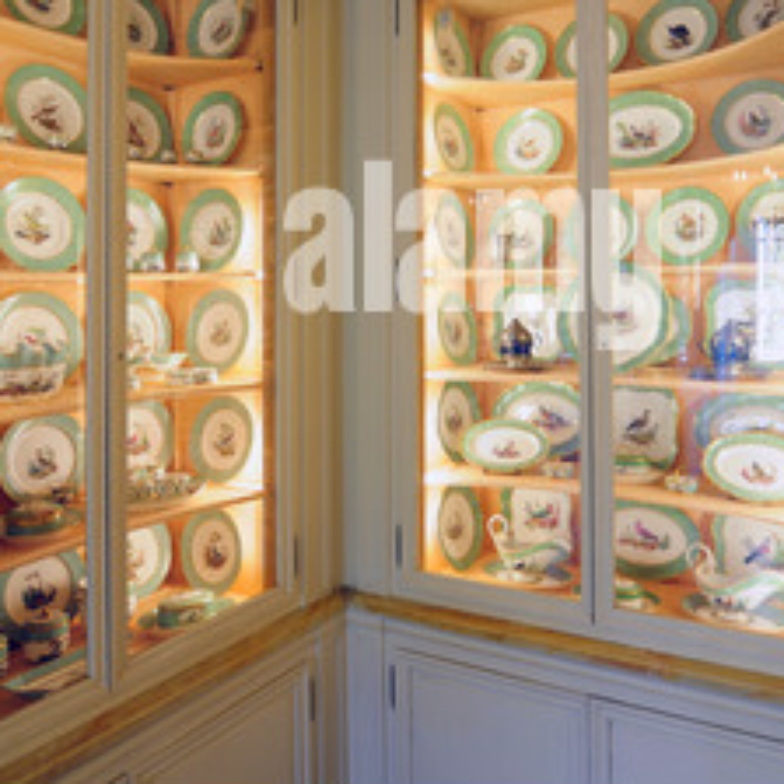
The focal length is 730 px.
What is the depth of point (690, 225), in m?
1.718
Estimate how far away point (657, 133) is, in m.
1.731
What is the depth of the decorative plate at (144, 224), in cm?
162.1
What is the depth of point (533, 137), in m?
1.911
